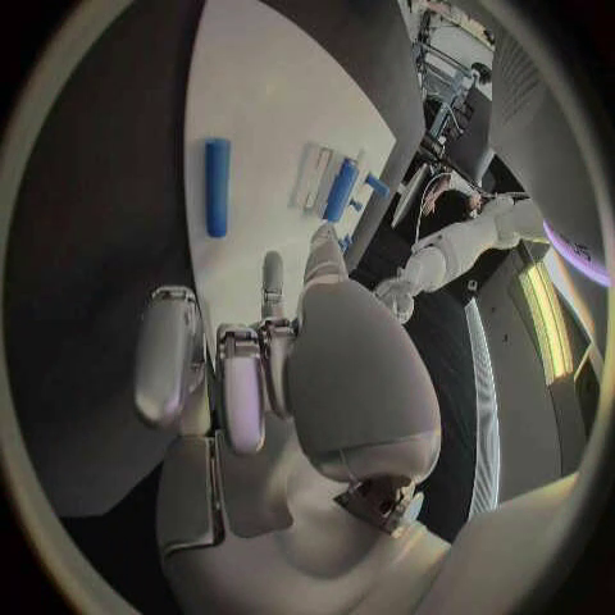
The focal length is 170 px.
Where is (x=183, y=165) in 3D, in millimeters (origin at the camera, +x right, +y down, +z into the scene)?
(-69, -65, 73)

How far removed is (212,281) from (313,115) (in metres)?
0.14

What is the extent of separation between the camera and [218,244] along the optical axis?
0.12m

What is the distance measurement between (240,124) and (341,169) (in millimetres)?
114

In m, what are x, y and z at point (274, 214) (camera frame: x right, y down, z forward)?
(-0.027, -0.071, 0.156)

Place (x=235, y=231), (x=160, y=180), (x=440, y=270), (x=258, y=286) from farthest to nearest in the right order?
(x=440, y=270)
(x=258, y=286)
(x=235, y=231)
(x=160, y=180)

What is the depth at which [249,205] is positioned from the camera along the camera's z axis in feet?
0.41

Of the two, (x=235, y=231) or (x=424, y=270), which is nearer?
(x=235, y=231)

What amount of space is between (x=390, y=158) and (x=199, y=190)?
0.41 m

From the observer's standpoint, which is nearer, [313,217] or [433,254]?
[313,217]

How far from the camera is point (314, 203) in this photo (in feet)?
0.57

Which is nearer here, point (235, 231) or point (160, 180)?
point (160, 180)

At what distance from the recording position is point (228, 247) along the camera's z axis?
135mm

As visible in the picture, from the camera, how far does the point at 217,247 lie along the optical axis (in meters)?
0.12

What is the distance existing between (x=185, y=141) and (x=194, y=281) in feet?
0.28

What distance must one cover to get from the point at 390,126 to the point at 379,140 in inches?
1.76

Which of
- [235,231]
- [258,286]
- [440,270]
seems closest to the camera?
[235,231]

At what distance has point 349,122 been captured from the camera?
0.14 m

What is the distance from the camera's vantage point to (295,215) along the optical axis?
0.598ft

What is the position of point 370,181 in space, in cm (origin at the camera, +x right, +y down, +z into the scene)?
(11.3, -16.8, 24.8)

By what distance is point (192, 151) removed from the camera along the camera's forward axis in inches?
2.73

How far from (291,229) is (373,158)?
18.8cm

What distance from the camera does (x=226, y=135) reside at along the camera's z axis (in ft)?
0.26
